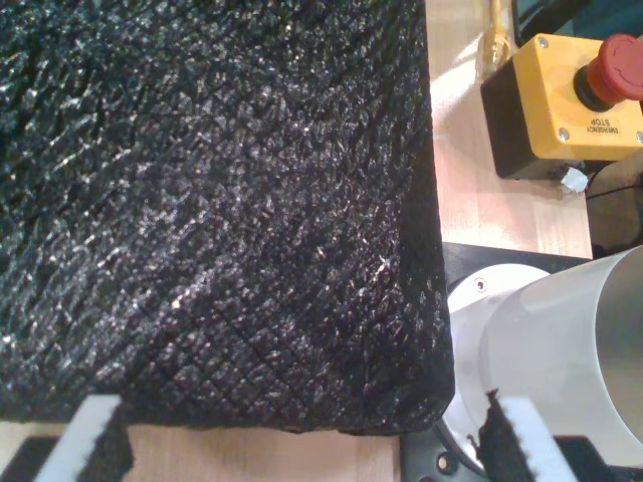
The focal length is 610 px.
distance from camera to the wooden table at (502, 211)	38.3 centimeters.
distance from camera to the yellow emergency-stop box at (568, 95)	34.1 centimeters.
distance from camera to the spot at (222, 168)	23.0 centimeters.
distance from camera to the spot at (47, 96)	21.5 centimeters.
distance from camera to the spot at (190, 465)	28.7 centimeters.
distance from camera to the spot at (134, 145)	22.0 centimeters.
